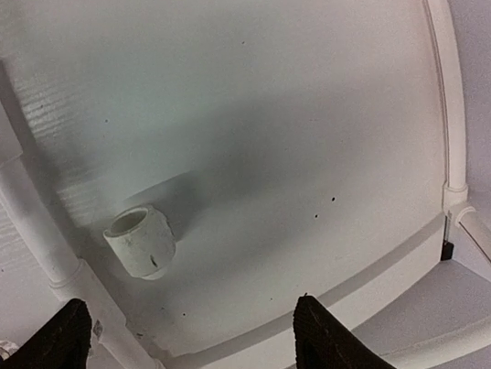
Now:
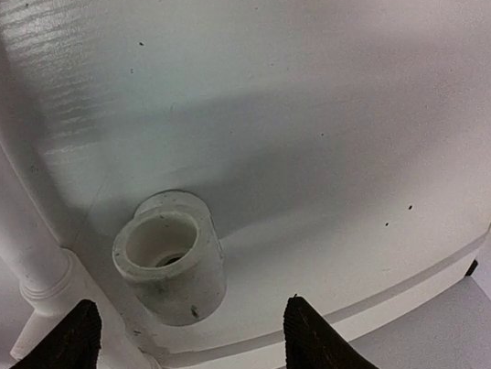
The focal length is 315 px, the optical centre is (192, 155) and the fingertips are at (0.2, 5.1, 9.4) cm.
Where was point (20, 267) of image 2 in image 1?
[49, 262]
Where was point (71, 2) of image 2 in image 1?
[66, 103]
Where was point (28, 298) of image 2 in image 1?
[52, 287]
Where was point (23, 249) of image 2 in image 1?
[50, 247]
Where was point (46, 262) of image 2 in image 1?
[65, 259]
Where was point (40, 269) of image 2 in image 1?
[61, 263]
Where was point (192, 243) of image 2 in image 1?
[144, 216]
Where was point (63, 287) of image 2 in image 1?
[76, 277]
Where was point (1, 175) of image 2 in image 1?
[35, 201]
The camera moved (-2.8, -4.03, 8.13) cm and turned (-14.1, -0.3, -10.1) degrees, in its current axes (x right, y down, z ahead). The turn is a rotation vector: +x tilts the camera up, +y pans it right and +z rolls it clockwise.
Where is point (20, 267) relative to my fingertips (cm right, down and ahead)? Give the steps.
In image 1: (49, 262)
Lens distortion: large, but it has little effect on this depth
Without the rotation = (49, 262) rotated by (14.1, 0.3, 10.1) degrees = (48, 156)
Parallax in y = 156 - 267 = -111 px
Pixels from centre = 156 - 155 = 1 px
Depth = (focal length · move down - pixels from centre · move ahead) / parallax = (315 · (-4.03) - 1 · 8.13) / (-111) = (-1269.45 - 8.13) / (-111) = -1277.58 / (-111) = 11.5 cm
Right of the camera ≈ -7.3 cm
Down from the camera ≈ 4.8 cm
From the fingertips = (right, down, depth) - fingertips = (-7.3, 4.8, 11.5) - (0.2, 5.1, 9.4) = (-7.5, -0.3, 2.1) cm
Would closing now pinch that exact spot? no
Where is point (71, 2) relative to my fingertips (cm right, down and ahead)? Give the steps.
In image 1: (66, 103)
Lens distortion: too large to triangulate
Estimated depth ≈ 9.4 cm
Right of the camera ≈ -4.1 cm
Down from the camera ≈ -5.2 cm
From the fingertips = (right, down, depth) - fingertips = (-4.1, -5.2, 9.4) - (0.2, 5.1, 9.4) = (-4.3, -10.3, 0.0) cm
Would closing now pinch that exact spot? no
